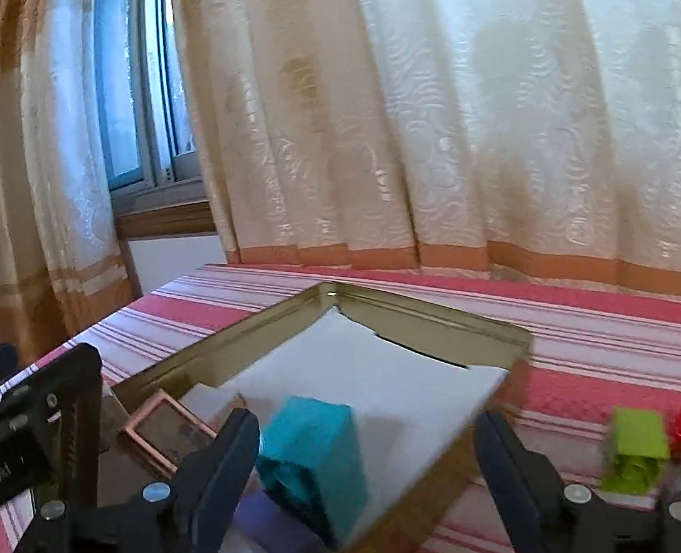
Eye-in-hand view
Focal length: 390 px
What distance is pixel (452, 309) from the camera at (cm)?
26.8 cm
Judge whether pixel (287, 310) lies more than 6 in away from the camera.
yes
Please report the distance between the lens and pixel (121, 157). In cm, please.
100.4 cm
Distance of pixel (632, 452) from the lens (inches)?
5.4 in
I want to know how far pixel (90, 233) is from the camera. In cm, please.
78.8 cm
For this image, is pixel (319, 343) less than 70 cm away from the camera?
yes
